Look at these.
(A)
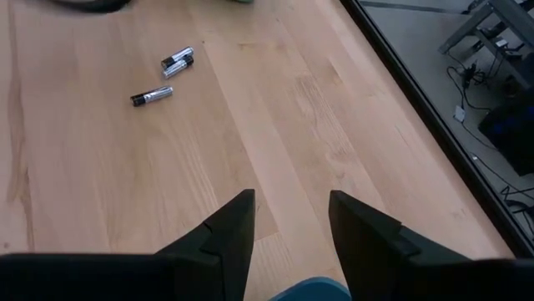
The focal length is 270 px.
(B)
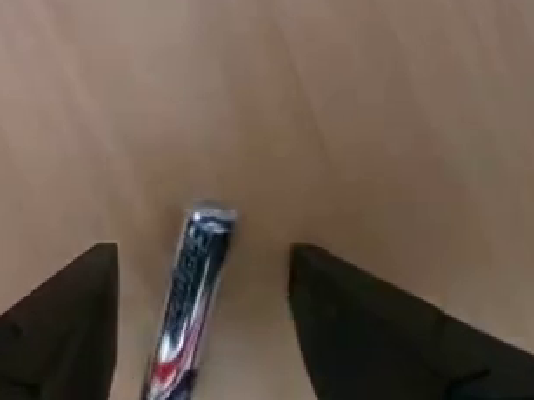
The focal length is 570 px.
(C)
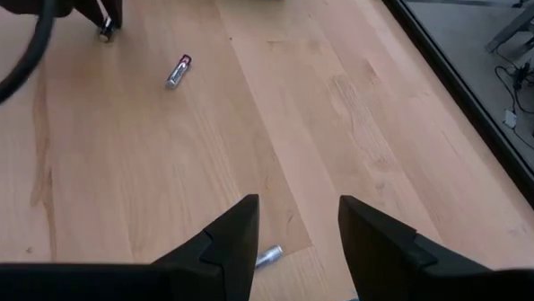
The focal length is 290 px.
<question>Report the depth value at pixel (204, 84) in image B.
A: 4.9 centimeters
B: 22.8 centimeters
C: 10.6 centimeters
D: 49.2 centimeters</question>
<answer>C</answer>
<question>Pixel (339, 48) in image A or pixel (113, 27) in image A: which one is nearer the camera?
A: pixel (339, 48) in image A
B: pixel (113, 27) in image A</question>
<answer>B</answer>
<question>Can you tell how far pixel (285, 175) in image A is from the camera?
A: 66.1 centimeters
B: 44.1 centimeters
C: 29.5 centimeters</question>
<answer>C</answer>
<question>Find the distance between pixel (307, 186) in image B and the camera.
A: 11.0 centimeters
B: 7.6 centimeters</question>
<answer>A</answer>
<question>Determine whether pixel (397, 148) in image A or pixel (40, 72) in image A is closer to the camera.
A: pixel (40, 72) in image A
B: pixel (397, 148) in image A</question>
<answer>A</answer>
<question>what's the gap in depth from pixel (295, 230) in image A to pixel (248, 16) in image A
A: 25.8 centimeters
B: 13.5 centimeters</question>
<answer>B</answer>
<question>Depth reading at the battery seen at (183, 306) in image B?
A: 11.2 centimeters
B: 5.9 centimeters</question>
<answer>A</answer>
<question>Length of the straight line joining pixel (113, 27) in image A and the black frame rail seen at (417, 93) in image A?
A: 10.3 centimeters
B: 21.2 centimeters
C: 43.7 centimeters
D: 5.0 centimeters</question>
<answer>C</answer>
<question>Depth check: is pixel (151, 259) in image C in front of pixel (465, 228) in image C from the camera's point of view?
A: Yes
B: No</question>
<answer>A</answer>
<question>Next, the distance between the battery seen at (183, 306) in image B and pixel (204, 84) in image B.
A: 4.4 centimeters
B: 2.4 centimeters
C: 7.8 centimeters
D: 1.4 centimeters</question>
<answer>A</answer>
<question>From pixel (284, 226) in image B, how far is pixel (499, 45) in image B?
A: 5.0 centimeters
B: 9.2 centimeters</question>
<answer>A</answer>
